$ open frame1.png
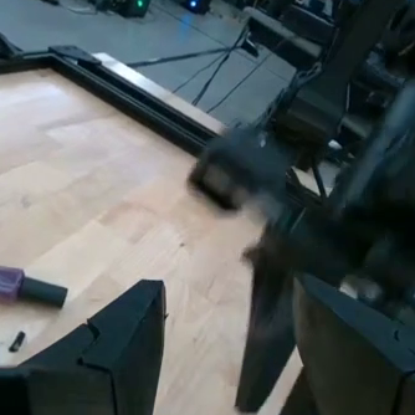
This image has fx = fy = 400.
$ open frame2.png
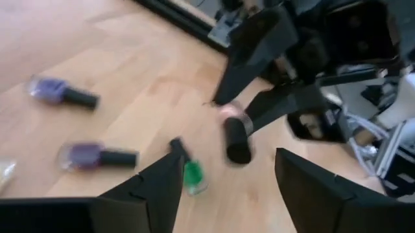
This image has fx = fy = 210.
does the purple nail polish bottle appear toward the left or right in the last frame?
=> left
